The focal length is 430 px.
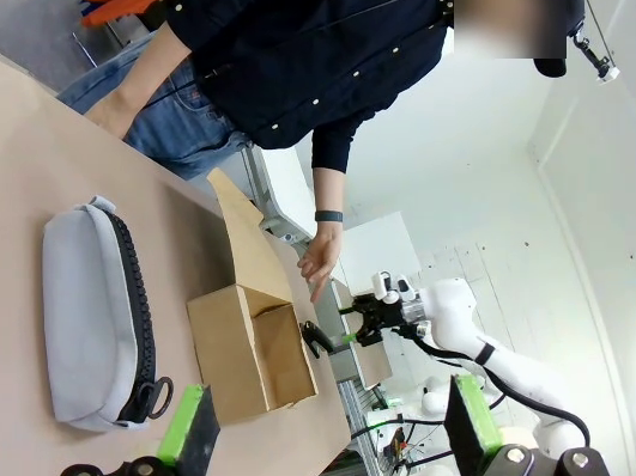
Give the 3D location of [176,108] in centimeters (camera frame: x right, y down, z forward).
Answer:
(-24.9, -23.4, 72.4)

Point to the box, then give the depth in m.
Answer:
(252, 345), 0.560 m

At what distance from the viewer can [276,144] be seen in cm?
85.8

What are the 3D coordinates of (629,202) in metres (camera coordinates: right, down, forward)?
(1.922, -0.238, 2.194)

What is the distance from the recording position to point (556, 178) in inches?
121.58

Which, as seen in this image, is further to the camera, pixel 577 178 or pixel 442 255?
pixel 442 255

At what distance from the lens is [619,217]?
2356 mm

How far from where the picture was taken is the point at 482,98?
2640 mm

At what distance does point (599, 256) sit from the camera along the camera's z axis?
276.8cm

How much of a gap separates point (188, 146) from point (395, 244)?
68.45 inches

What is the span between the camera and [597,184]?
2519mm

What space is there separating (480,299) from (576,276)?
2.801 feet

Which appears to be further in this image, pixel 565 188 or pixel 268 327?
pixel 565 188

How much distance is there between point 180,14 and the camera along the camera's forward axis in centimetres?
59.7

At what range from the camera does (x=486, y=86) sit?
252.2 centimetres

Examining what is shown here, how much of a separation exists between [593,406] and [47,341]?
12.340 ft

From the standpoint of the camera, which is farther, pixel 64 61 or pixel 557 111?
pixel 557 111

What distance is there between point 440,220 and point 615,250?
1.427 m
